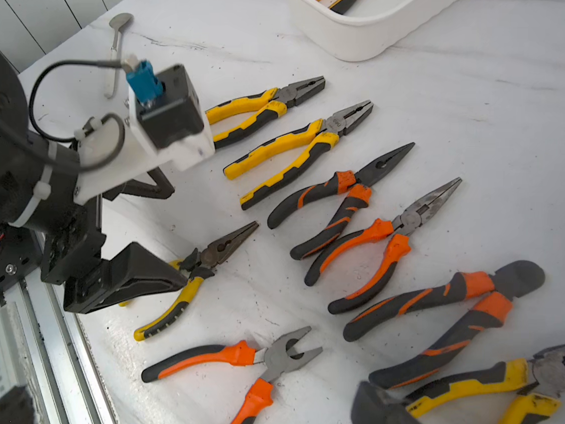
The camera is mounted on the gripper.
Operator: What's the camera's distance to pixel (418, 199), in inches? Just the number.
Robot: 13.8
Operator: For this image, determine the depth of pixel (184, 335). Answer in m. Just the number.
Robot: 0.315
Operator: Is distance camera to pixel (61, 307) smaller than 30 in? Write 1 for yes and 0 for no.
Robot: 1
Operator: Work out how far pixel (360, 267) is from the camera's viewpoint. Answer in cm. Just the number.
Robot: 34.0
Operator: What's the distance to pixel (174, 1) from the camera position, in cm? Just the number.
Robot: 52.8
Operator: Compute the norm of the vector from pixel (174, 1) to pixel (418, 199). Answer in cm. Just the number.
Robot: 46.7
